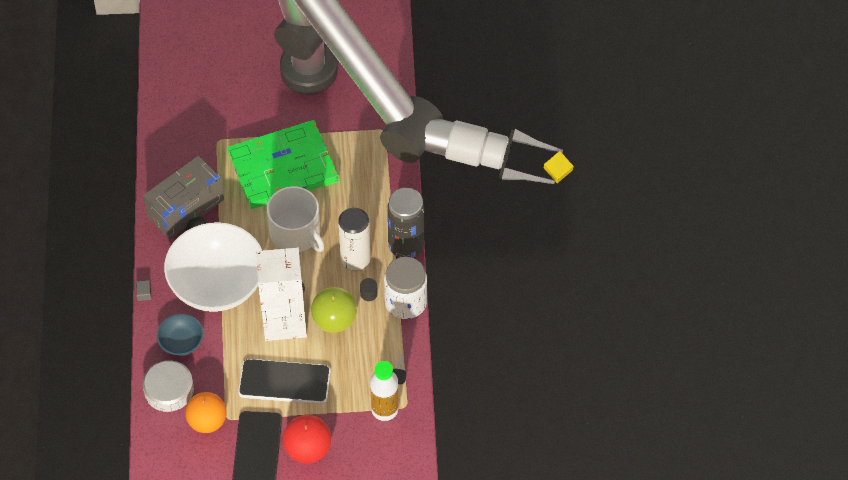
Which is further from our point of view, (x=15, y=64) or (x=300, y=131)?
(x=15, y=64)

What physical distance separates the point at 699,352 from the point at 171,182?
135.9 centimetres

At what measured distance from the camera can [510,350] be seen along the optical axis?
15.509 ft

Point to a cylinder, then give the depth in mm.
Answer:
[368,289], 3856 mm

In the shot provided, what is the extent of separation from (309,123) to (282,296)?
46.0 centimetres

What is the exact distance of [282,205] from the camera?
3951 millimetres

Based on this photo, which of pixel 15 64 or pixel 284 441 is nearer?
pixel 284 441

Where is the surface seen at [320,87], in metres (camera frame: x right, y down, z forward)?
(-0.192, -0.283, 4.098)

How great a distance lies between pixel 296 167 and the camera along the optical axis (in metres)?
4.001

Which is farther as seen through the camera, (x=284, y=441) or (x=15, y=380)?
(x=15, y=380)

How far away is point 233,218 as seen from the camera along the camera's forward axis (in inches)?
156.23

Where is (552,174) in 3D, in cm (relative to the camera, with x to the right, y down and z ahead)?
(22.8, -11.6, 391.1)

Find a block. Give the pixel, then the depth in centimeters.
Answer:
(143,290), 386.8 centimeters

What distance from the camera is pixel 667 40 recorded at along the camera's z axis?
16.930ft

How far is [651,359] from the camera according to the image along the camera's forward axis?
15.472 ft

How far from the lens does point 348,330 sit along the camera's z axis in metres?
3.848

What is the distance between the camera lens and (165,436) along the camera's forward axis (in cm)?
374.2

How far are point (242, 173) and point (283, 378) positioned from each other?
0.422 m

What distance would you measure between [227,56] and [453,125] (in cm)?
51.1
